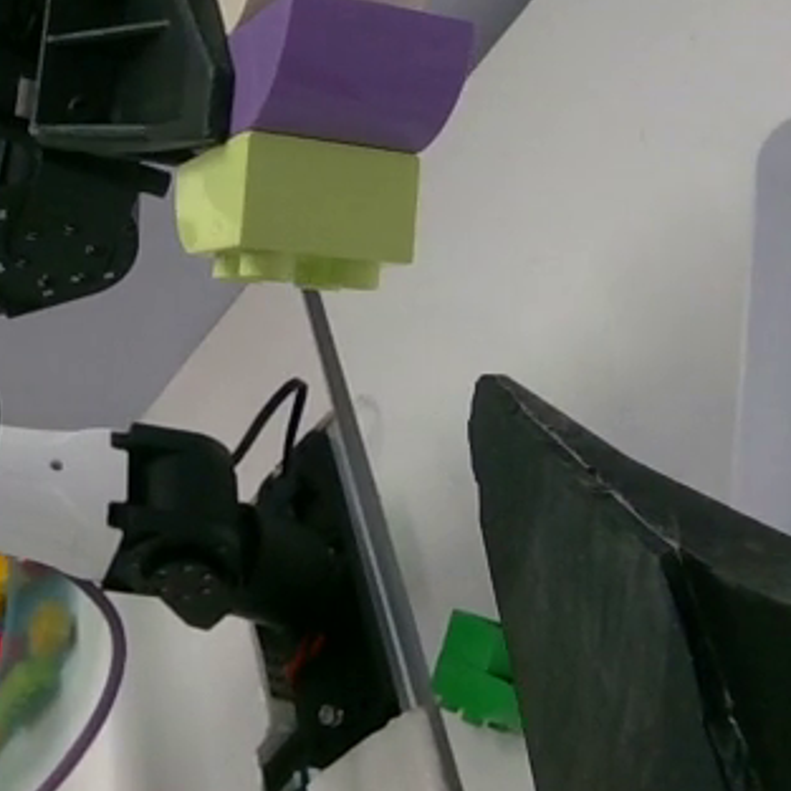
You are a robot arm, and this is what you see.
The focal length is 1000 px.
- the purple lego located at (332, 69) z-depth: 6 inches
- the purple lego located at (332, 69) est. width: 1 inch
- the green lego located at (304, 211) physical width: 1 inch
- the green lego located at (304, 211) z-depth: 6 inches
